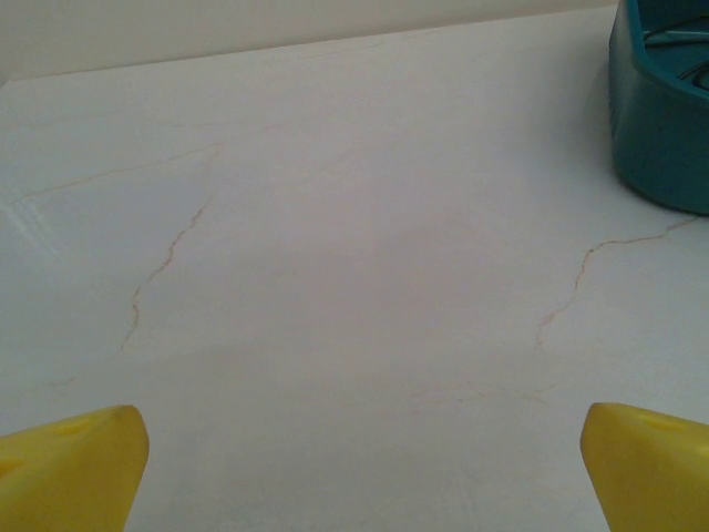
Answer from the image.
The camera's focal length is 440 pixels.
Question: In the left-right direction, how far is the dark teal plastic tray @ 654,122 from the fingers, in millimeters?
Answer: Right by 137 mm

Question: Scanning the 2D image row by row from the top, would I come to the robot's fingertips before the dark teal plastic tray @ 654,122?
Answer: No

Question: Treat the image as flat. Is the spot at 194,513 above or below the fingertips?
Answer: Below

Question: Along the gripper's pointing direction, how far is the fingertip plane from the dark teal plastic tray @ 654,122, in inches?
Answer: 5.6 in

